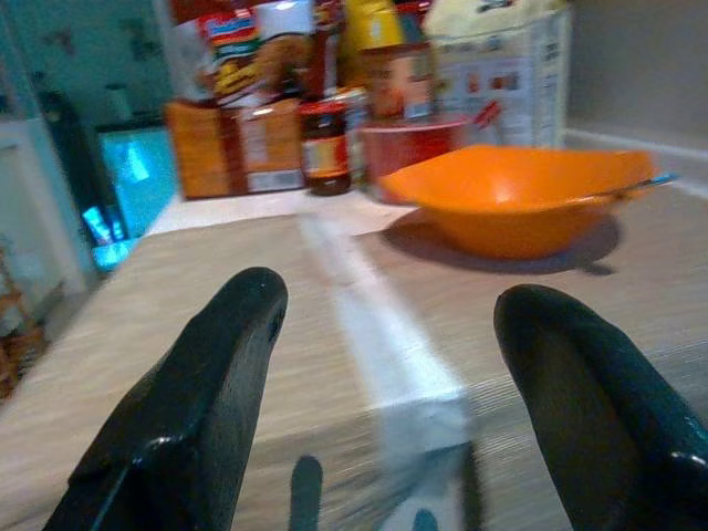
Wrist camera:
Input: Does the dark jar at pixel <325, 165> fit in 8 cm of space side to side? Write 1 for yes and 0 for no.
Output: 1
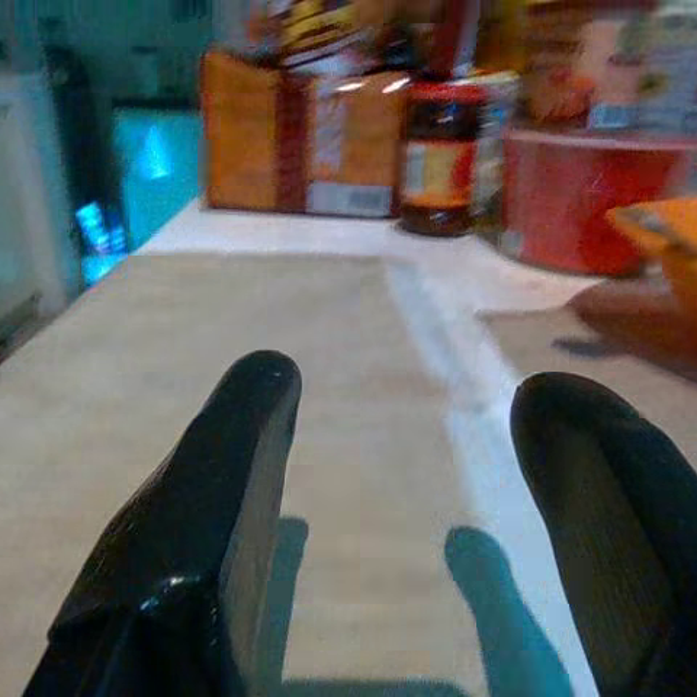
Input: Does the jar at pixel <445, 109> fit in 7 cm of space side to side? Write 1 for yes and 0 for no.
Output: 1
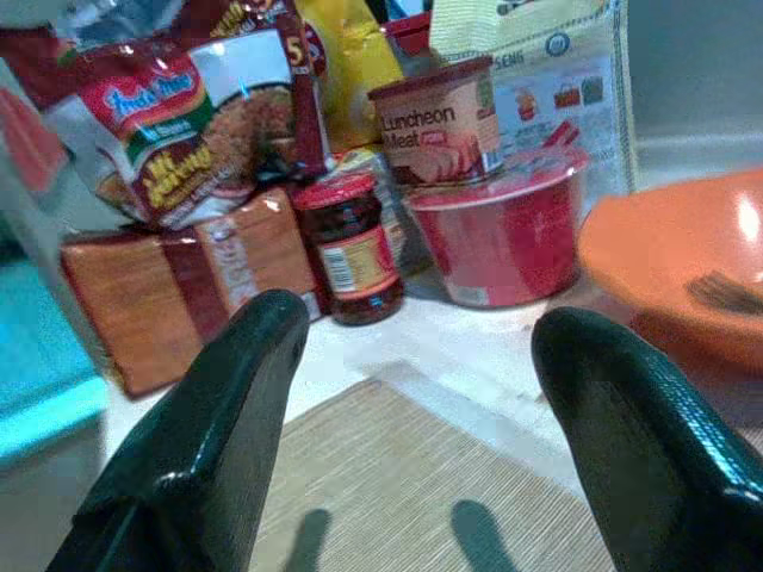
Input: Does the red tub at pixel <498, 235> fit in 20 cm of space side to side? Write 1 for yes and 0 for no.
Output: 1
